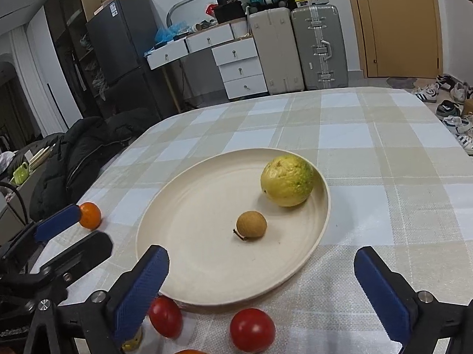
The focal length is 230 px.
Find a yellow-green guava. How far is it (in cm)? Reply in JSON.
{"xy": [287, 181], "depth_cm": 19.3}
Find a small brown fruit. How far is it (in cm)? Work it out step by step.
Location: (251, 224)
Edge pixels: (236, 225), (267, 225)
Span in pixels = 267 - 236 = 31 px
Actual span ~ 2.7 cm
Distance = focal length * actual span / span in pixels = 230 * 2.7 / 31 = 20.0 cm
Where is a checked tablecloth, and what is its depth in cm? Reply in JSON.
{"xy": [417, 190], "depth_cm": 19.7}
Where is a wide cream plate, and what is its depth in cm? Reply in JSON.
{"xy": [192, 263], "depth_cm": 19.7}
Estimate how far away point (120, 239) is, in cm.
25.1
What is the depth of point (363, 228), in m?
0.185
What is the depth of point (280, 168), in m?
0.199
